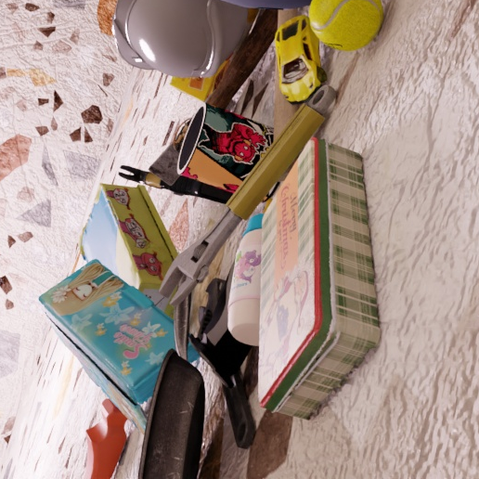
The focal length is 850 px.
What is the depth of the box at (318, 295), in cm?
66.3
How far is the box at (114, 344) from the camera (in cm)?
103.1
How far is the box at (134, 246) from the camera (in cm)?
117.7
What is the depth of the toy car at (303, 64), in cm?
88.2
